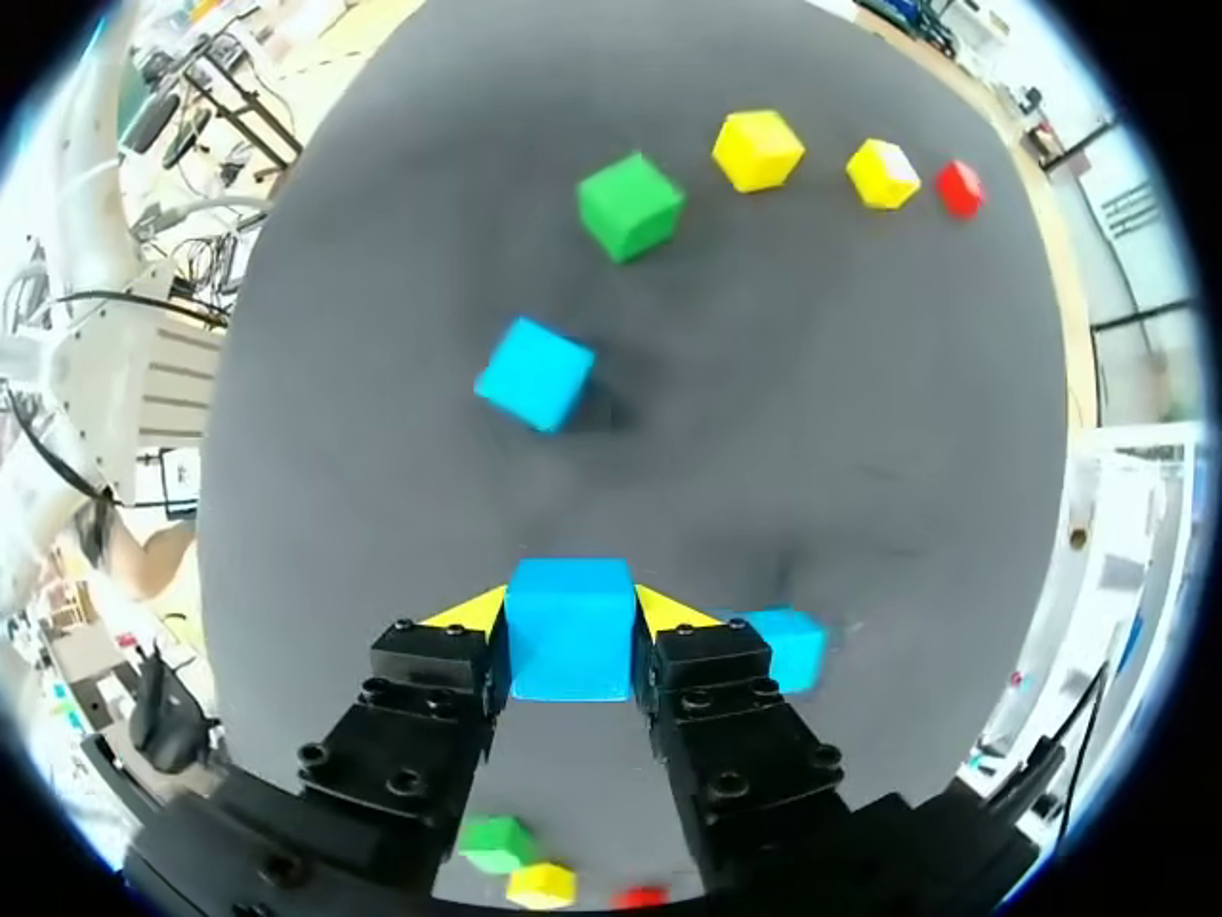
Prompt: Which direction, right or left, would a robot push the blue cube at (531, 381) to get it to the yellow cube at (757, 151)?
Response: Right.

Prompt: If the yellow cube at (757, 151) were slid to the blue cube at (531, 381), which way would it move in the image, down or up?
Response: Down.

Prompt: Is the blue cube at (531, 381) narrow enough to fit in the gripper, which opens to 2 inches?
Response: Yes.

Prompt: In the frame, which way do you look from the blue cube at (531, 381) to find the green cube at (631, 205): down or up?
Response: Up.

